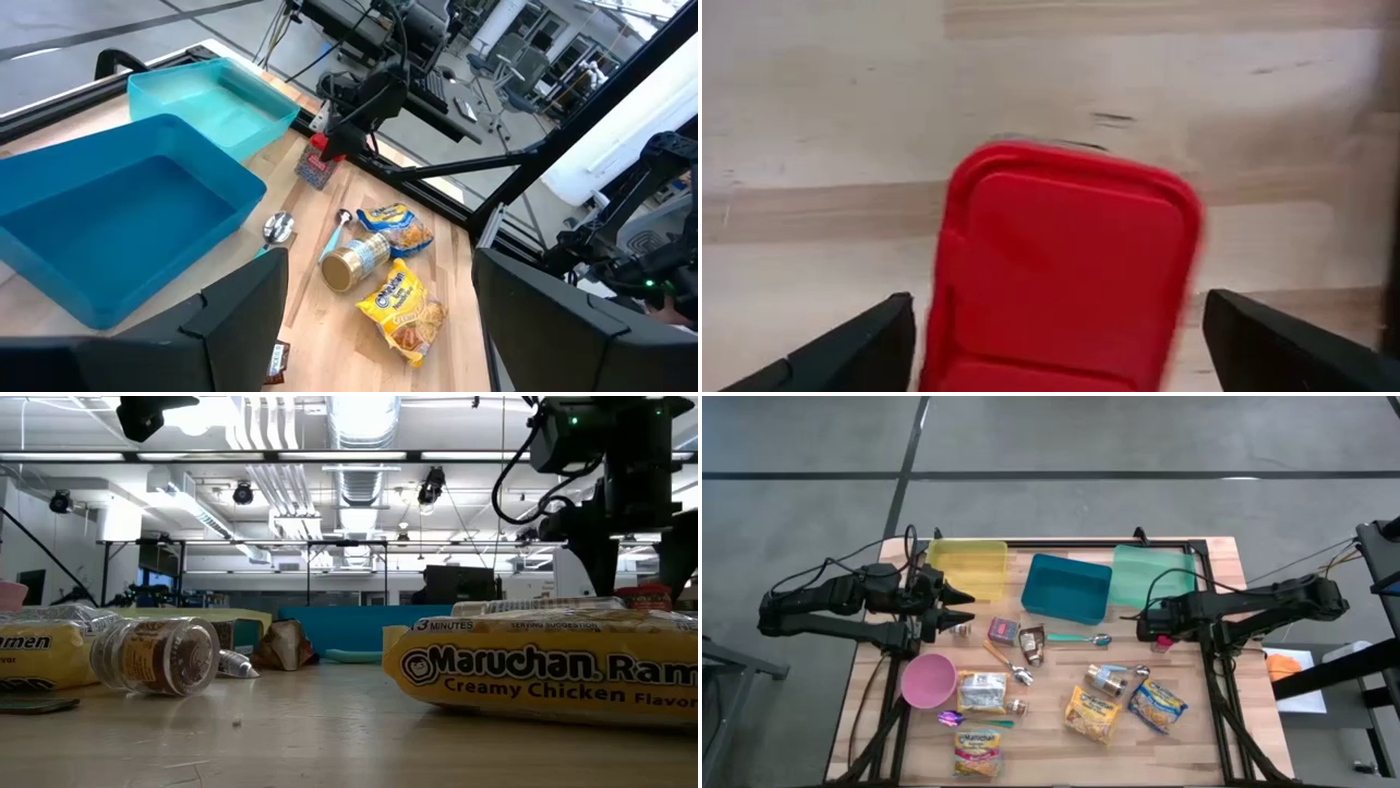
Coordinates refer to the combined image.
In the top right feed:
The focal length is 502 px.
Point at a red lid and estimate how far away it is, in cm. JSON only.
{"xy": [1059, 315], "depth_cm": 9.2}
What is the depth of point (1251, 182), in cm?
16.8
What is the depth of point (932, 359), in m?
0.10
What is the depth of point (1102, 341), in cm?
9.4
